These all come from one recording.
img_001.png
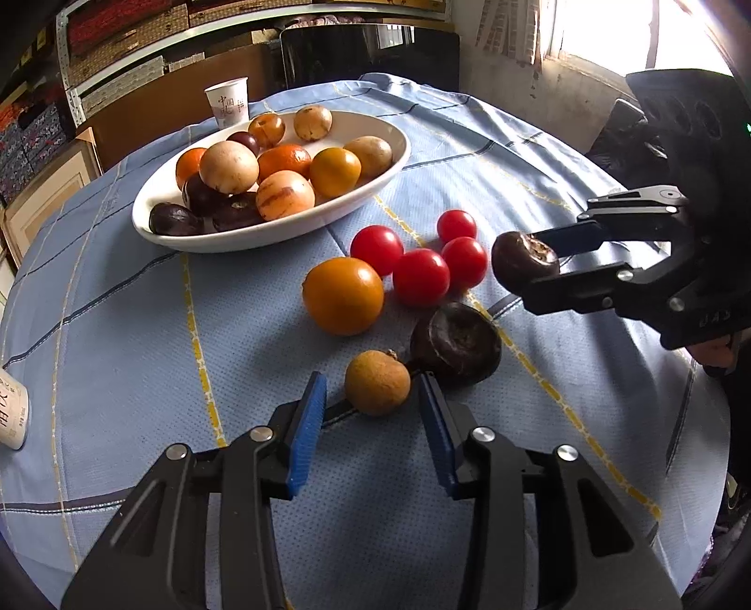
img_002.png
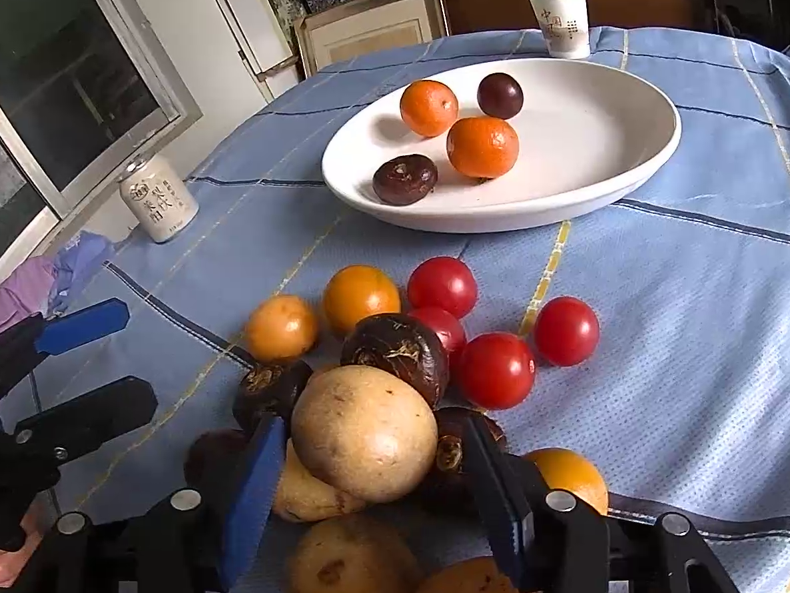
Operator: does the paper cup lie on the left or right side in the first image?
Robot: left
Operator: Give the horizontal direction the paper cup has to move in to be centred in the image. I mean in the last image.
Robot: left
